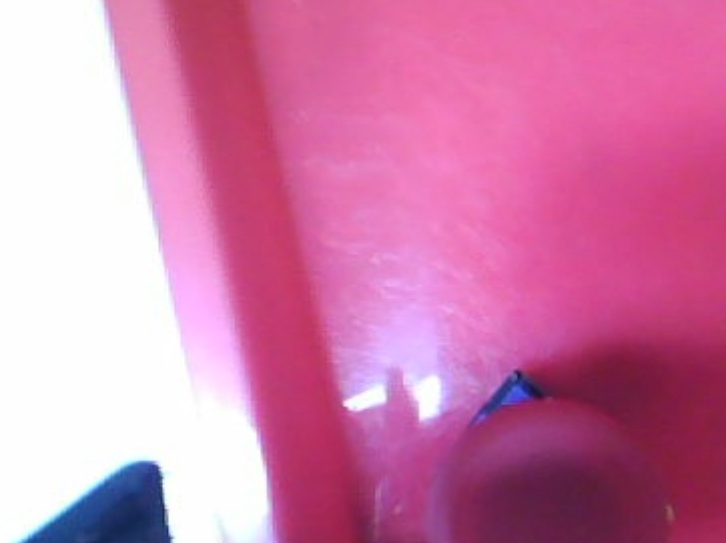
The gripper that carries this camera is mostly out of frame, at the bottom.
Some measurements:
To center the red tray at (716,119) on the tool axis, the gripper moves 48 mm right and 21 mm up.
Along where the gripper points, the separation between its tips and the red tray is 131 mm.
